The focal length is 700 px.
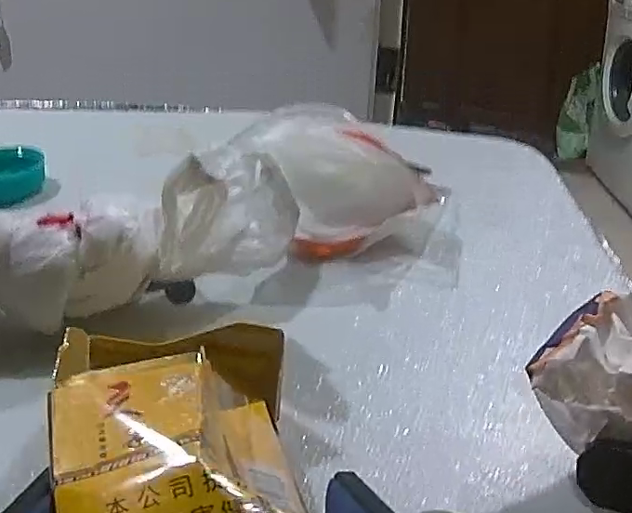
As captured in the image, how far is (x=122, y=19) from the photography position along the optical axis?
977mm

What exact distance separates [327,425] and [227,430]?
0.083 meters

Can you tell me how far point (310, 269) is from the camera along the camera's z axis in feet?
0.990

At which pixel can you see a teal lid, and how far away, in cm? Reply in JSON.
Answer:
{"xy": [1, 176], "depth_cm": 34.0}

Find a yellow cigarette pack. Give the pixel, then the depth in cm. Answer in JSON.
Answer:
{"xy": [185, 501], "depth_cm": 11.5}

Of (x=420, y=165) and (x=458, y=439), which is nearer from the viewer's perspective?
(x=458, y=439)

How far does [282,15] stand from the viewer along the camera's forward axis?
3.174 feet

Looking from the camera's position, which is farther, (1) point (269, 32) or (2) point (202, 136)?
(1) point (269, 32)

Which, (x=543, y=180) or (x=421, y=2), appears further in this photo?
(x=421, y=2)

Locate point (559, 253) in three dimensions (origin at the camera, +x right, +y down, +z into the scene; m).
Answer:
(0.123, -0.004, 0.335)

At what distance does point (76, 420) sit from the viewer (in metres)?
0.136

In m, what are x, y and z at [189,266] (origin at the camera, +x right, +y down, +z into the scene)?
(-0.045, 0.003, 0.246)

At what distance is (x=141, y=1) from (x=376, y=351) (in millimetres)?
871

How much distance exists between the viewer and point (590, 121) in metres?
2.840

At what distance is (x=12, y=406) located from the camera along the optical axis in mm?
206

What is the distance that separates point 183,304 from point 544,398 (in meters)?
0.147

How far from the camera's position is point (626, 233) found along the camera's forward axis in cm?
230.6

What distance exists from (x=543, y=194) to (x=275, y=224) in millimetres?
190

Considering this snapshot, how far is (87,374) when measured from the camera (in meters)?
0.147
